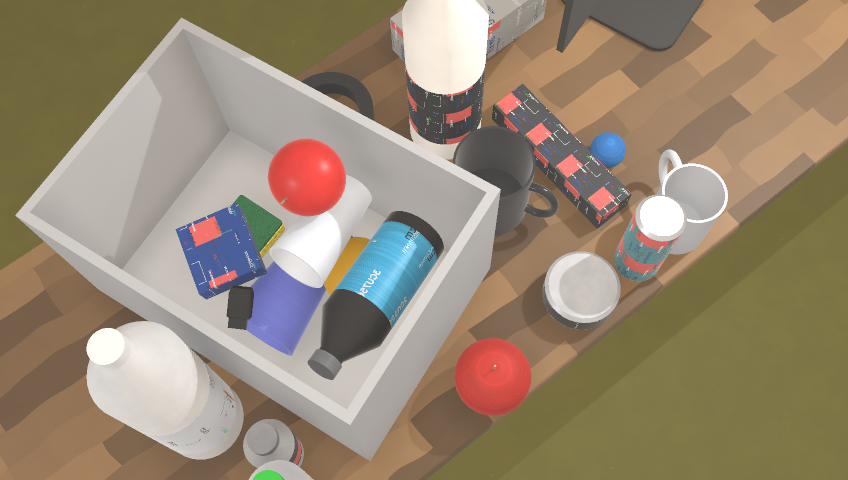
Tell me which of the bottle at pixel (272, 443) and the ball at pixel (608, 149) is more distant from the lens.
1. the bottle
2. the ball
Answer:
2
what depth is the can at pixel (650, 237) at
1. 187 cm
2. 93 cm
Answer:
2
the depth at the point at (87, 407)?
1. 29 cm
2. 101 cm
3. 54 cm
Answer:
2
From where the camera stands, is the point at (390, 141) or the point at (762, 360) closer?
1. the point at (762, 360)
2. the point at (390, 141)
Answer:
2
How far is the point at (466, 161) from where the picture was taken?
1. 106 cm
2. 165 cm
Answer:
1
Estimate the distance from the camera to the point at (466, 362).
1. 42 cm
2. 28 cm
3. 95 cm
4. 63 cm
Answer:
3
